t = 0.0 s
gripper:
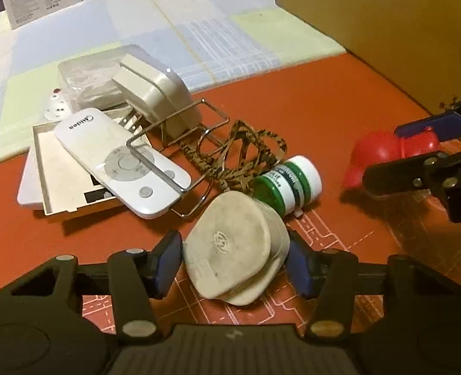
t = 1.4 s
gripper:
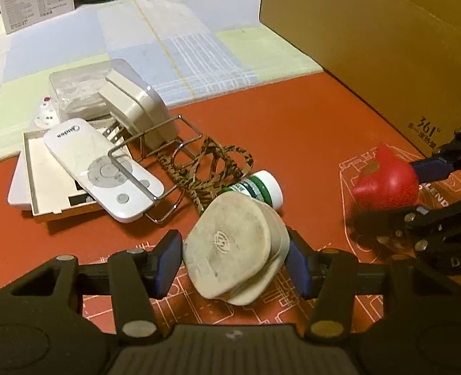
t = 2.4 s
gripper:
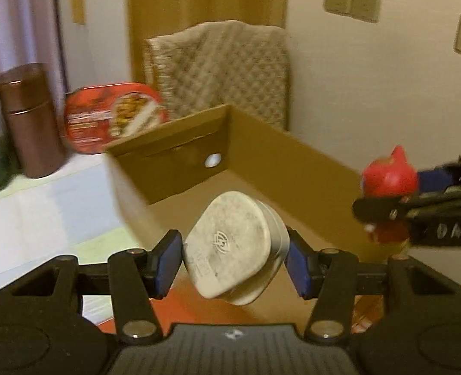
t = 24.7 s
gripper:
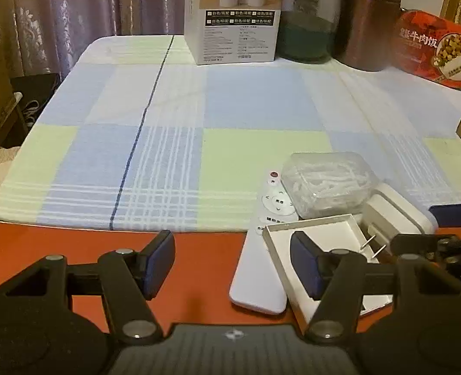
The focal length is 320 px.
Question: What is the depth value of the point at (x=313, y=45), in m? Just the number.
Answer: 0.489

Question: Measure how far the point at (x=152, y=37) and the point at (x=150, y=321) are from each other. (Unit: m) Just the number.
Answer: 0.592

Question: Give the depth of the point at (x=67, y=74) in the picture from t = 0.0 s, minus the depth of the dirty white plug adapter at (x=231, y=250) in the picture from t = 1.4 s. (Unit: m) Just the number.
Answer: 0.104

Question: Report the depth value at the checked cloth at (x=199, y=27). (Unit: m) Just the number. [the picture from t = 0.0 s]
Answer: 0.362

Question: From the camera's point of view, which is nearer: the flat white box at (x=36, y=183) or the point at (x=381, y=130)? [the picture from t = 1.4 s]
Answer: flat white box at (x=36, y=183)

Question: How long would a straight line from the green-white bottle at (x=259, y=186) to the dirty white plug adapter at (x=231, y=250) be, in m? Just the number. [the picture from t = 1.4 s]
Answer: 0.082

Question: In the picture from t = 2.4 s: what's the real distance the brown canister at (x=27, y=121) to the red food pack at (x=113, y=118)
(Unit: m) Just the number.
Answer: 0.169

